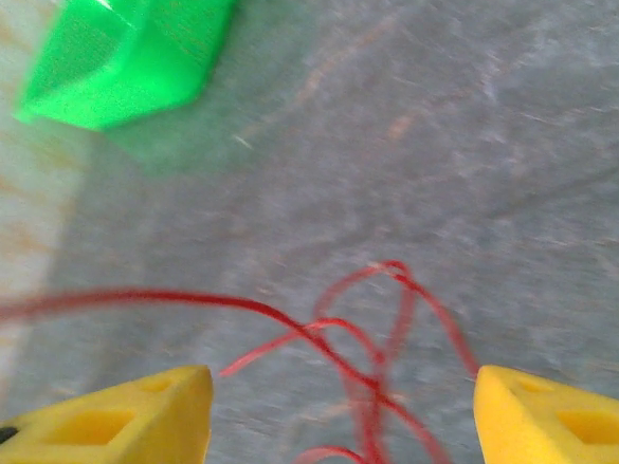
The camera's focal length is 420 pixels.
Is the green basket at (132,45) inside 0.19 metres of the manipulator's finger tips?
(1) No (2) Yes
(1)
